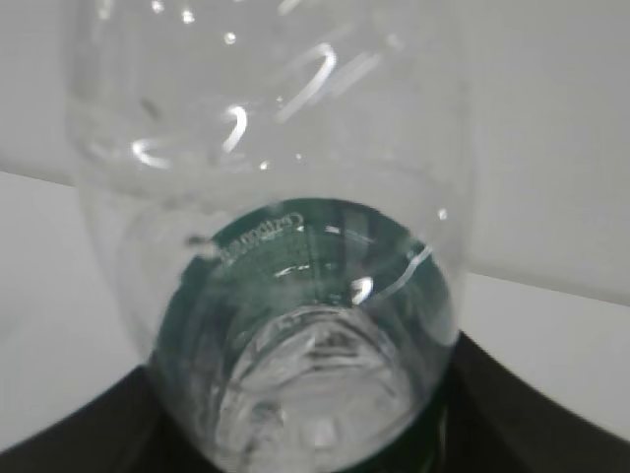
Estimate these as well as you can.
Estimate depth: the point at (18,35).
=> Roughly 18.8 in.
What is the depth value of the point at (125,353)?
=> Roughly 14.6 in.
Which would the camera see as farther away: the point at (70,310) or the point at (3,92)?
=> The point at (3,92).
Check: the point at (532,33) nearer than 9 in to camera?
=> No.
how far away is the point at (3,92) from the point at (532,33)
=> Roughly 20.4 in.
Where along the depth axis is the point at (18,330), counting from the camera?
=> Roughly 14.9 in.
